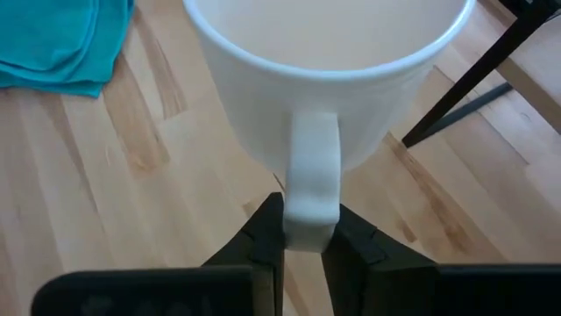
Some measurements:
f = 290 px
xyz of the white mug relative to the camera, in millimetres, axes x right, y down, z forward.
(20, -47, 141)
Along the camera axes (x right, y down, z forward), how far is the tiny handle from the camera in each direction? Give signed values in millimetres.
(8, 16, 74)
